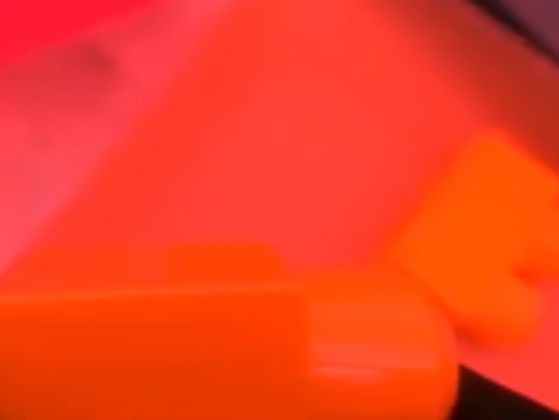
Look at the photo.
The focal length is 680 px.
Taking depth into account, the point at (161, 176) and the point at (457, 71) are 11.8 cm apart.
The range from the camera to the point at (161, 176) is 27.7 cm.
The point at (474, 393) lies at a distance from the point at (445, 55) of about 19.1 cm.
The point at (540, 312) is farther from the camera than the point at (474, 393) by 20.3 cm.
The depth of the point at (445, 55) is 26.0 cm.
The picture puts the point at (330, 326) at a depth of 8.6 cm.
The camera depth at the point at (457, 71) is 26.4 cm.
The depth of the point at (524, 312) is 27.0 cm.
